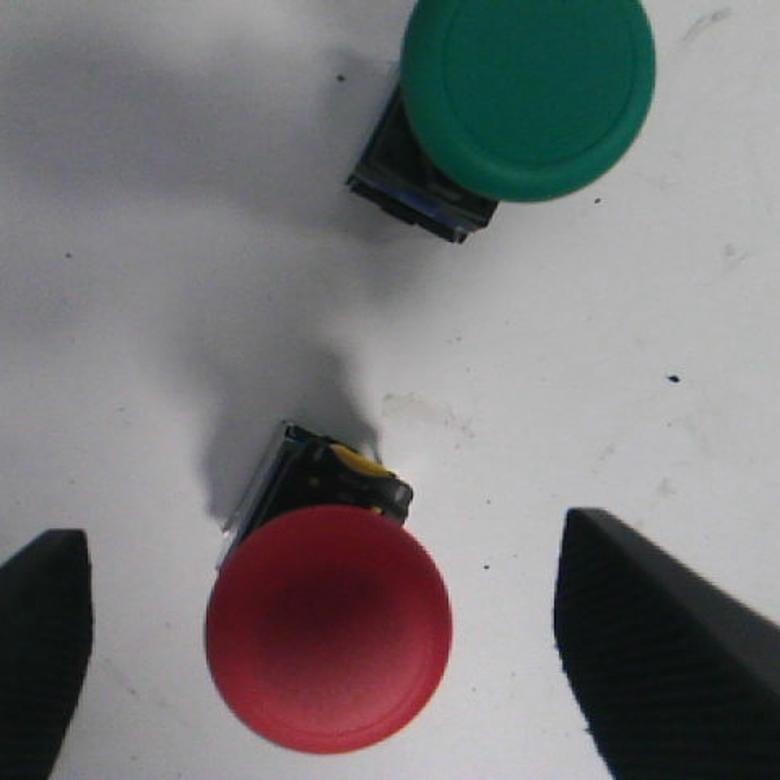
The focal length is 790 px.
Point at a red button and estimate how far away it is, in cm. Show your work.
Location: (327, 613)
Edge pixels: (207, 629), (450, 629)
Size in the image = 450 - 207 = 243 px
Actual size: about 3.9 cm
Depth = focal length * actual size / size in the image = 790 * 3.9 / 243 = 12.7 cm
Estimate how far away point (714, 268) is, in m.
0.204
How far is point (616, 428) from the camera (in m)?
0.206
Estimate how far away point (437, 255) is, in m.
0.198
